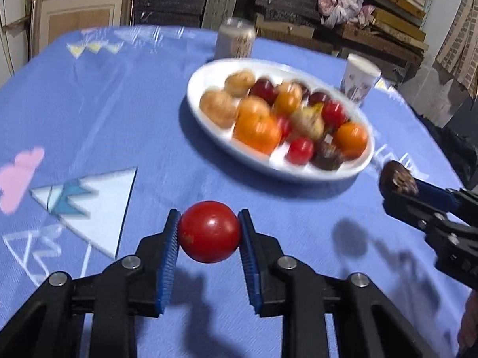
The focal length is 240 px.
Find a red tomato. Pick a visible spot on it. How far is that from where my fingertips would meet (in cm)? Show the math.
Where the fingertips would meet: at (207, 220), depth ≈ 13.1 cm
Red tomato: at (209, 232), depth ≈ 10.2 cm
Forward = object depth − fingertip depth = 10.2 − 13.1 = -2.9 cm
Right of the fingertips ≈ 0.1 cm
Down from the fingertips ≈ -0.2 cm
Straight-line distance = √(forward² + right² + down²) = √((-2.9)² + 0.1² + (-0.2)²) = 2.9 cm
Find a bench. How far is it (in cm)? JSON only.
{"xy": [117, 94], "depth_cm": 32.2}
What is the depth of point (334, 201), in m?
0.234
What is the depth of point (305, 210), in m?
0.223
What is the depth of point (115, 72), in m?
0.366
